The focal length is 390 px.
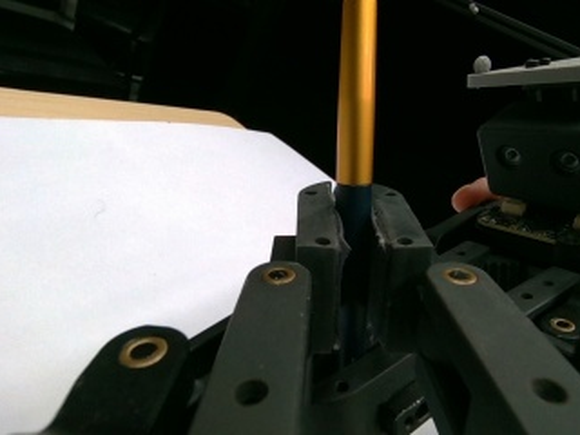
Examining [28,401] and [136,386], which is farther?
[28,401]

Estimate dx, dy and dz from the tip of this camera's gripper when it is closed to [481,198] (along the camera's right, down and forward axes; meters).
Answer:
(0.060, -0.014, 0.045)

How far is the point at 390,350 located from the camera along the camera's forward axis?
0.08 m

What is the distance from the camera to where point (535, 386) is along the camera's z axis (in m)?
0.05

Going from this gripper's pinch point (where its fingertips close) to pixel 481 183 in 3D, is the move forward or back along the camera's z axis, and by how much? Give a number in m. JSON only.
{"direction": "forward", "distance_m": 0.046}

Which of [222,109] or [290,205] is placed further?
[222,109]

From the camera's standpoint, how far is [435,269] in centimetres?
7.4

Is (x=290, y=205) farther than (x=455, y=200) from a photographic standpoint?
Yes

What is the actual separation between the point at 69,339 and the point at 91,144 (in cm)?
21.6

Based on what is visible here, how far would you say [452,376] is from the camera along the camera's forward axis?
6.6 cm

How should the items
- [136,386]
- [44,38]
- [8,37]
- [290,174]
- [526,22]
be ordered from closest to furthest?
1. [136,386]
2. [290,174]
3. [526,22]
4. [8,37]
5. [44,38]

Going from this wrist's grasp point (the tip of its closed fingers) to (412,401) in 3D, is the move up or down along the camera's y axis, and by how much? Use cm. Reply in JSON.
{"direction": "down", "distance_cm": 3.7}

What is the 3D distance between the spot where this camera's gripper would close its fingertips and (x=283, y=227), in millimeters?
279

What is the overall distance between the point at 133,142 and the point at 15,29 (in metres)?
1.00

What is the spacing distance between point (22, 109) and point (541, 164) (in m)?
0.45

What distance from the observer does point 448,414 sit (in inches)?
2.46

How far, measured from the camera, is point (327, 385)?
8.4 centimetres

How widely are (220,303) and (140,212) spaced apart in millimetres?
102

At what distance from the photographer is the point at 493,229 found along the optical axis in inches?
5.19

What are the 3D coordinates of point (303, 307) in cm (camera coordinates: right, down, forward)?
(0.2, 1.4, 6.3)

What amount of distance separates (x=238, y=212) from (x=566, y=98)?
0.972 ft

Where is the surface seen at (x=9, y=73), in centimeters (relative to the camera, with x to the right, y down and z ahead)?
(-64.3, -33.2, 94.9)

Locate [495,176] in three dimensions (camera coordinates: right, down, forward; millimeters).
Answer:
(72, -14, 132)

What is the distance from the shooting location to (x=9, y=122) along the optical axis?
33.9 cm

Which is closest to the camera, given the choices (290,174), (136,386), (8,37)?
(136,386)

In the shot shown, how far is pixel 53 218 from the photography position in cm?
26.8

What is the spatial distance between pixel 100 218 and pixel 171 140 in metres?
0.18
